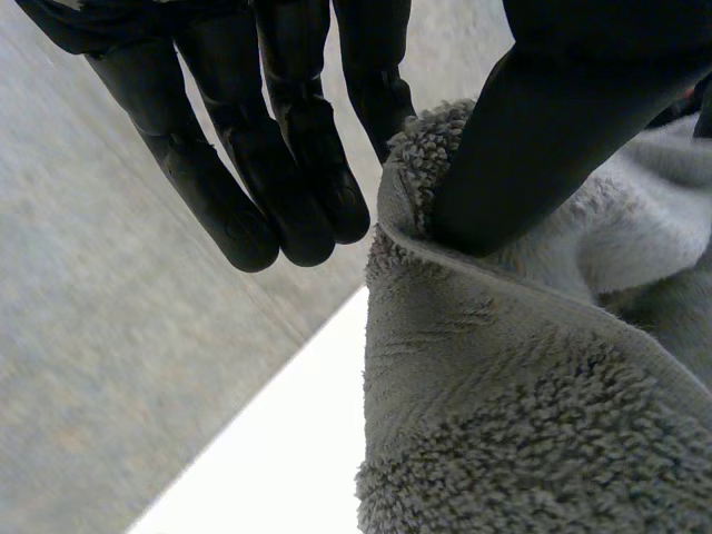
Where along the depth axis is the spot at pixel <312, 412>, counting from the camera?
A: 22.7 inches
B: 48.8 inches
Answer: A
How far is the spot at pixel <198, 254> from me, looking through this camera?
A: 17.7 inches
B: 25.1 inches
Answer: B
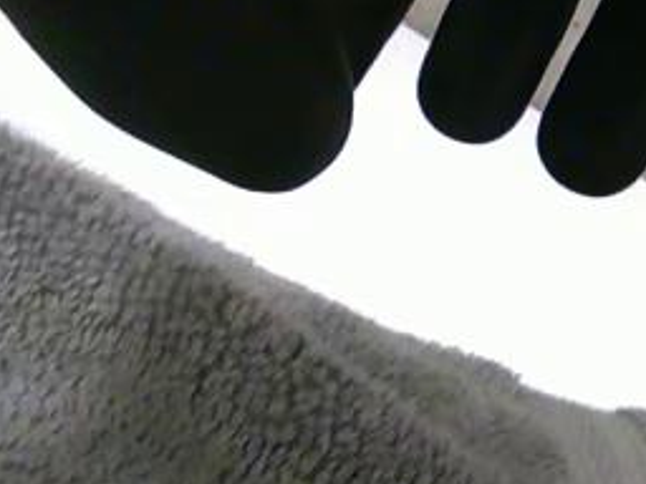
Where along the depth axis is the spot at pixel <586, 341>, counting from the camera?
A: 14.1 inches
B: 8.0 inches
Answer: A
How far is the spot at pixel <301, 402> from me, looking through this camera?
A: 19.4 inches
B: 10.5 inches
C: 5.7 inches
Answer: C
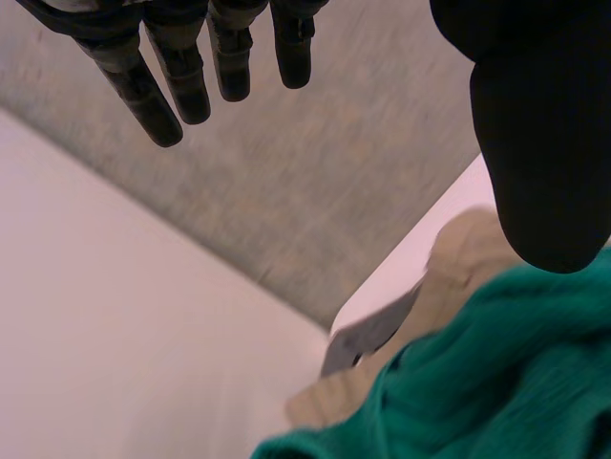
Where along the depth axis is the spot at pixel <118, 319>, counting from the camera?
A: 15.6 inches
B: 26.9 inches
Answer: A
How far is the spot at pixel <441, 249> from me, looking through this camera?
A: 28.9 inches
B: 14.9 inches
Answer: B
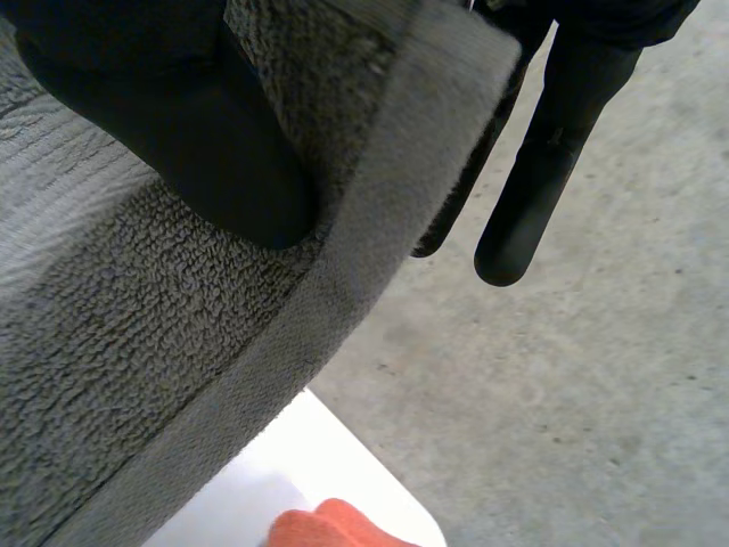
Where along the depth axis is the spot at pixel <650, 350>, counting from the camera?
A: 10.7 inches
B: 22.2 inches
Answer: B
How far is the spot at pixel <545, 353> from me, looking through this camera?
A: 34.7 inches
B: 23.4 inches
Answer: B
